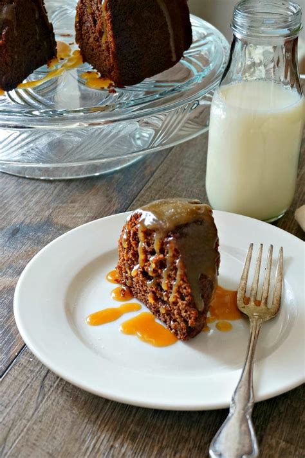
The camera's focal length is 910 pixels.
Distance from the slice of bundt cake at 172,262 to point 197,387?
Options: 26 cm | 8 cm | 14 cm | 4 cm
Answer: 8 cm
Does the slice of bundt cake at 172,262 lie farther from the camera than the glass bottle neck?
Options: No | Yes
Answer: No
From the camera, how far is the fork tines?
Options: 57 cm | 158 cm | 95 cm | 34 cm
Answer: 57 cm
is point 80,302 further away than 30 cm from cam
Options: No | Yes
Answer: Yes
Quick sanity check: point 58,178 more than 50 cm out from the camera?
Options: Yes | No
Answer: Yes
